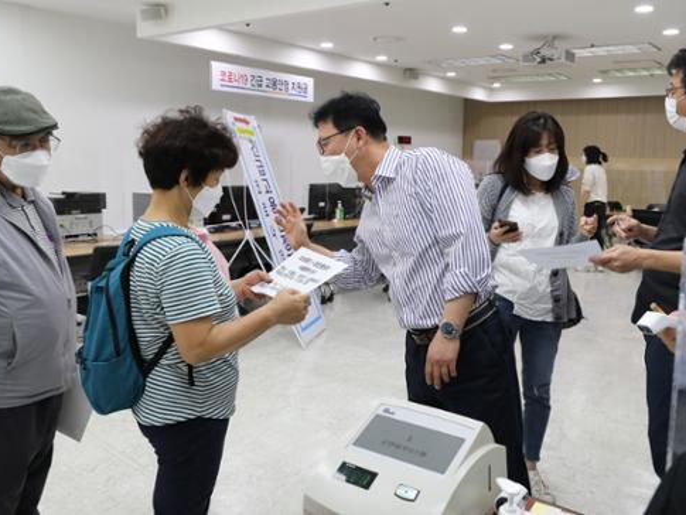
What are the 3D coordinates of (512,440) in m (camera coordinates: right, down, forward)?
(0.49, 0.53, 1.76)

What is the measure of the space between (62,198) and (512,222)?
13.1 ft

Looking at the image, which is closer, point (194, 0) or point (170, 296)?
point (170, 296)

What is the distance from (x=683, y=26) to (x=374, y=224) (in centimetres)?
691

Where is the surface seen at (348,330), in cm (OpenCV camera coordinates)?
(5, 63, 518)

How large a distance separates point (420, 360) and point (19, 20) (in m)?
6.15

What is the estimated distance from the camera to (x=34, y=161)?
161 cm

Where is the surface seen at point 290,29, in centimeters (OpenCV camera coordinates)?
(-64, -279, 732)

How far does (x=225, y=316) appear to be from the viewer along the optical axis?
143 cm

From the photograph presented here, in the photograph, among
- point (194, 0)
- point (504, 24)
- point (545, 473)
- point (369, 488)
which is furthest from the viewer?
point (504, 24)

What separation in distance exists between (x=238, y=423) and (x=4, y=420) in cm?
179

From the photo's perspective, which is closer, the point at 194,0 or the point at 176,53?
the point at 194,0

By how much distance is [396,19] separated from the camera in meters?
6.87

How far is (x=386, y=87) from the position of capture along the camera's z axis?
1128 centimetres

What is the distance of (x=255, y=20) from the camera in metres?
5.73

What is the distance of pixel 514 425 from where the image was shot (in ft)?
5.84

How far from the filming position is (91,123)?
266 inches

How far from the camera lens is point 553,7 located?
6241mm

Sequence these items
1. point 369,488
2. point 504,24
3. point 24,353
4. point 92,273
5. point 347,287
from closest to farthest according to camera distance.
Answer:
point 369,488 < point 24,353 < point 347,287 < point 92,273 < point 504,24

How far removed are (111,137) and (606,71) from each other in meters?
8.20

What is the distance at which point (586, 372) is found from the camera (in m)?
4.12

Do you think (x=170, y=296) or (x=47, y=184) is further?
(x=47, y=184)

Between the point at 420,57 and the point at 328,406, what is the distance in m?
7.20
